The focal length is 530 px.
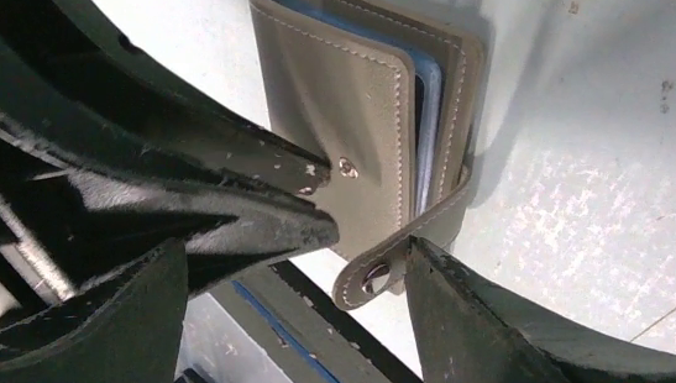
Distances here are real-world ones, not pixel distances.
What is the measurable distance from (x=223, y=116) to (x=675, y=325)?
13.9 centimetres

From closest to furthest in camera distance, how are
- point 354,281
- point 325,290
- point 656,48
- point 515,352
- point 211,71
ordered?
point 515,352
point 656,48
point 354,281
point 211,71
point 325,290

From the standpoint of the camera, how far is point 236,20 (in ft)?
0.694

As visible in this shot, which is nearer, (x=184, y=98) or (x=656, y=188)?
(x=656, y=188)

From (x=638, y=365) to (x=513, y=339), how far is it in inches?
0.78

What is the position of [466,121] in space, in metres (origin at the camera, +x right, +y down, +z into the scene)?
(0.036, -0.020, 0.152)

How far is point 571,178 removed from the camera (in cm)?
14.2

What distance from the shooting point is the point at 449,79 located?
0.146 metres

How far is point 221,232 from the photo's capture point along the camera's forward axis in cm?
15.5

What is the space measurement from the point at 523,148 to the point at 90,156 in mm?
112

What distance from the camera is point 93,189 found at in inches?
5.19

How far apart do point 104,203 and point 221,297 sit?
288 mm

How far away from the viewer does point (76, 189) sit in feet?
0.433

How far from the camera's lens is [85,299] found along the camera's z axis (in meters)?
0.095

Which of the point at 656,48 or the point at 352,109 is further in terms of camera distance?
the point at 352,109

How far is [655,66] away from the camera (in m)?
0.114

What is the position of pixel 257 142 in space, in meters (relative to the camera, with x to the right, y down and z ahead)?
(-0.027, -0.016, 0.176)

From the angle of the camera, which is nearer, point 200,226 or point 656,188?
point 656,188

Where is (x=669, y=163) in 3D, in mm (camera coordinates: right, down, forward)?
(73, -6, 123)

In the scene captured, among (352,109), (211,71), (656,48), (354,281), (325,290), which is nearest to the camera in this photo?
(656,48)

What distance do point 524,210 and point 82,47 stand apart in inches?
5.35

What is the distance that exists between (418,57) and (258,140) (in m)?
0.060

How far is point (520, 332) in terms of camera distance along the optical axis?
83 millimetres
